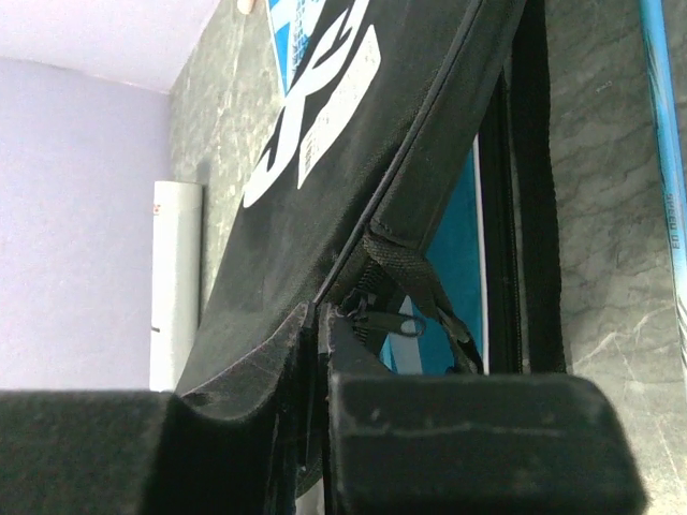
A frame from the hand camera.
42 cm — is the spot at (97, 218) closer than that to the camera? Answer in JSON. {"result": false}
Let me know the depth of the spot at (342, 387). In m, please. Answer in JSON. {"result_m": 0.034}
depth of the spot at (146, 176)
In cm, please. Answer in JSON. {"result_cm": 85.3}
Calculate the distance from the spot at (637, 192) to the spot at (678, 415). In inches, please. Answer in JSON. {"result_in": 3.4}
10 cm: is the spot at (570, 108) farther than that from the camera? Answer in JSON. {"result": true}
